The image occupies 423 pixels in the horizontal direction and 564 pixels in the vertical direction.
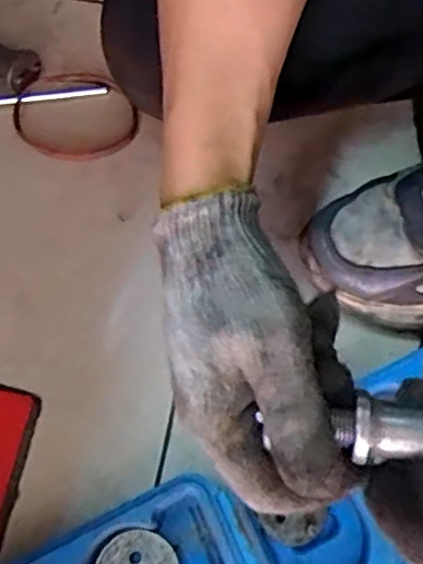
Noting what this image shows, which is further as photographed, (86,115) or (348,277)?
(86,115)

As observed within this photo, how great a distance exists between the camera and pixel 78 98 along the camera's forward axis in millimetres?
516

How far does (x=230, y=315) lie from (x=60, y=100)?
303mm

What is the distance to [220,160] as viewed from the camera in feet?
1.025

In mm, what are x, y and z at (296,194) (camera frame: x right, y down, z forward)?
(62, -64, 477)

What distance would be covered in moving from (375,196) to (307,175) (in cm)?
6.6

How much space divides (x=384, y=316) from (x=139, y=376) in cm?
16.3

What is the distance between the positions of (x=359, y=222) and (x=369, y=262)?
0.027 metres

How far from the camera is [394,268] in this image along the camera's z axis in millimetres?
416

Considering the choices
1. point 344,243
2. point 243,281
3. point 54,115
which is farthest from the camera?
point 54,115

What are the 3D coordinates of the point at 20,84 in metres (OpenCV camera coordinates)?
(-0.148, -0.153, 0.504)

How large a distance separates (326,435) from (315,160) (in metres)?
0.256

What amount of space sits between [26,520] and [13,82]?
11.97 inches

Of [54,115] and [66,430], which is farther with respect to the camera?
[54,115]

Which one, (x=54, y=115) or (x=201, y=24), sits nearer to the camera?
(x=201, y=24)

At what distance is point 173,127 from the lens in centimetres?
31.6

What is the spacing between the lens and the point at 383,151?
0.494 metres

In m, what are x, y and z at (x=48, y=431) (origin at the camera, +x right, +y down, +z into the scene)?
(-0.099, 0.088, 0.430)

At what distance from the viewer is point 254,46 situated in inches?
12.57

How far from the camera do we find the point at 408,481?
300 mm

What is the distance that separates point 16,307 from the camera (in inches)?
18.10

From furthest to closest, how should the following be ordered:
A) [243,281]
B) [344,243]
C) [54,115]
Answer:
[54,115]
[344,243]
[243,281]

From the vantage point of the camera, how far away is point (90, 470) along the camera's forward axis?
0.426 meters
